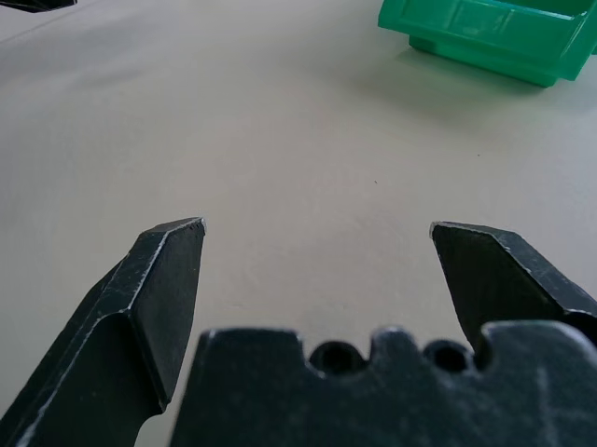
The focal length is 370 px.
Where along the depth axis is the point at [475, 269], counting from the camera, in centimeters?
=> 8.2 cm
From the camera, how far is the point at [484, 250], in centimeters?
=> 7.8 cm
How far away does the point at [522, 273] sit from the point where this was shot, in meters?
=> 0.066 m
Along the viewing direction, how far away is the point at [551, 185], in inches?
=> 7.0 in
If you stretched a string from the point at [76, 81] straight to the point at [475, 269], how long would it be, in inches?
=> 13.3 in
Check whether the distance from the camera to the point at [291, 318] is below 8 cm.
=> no
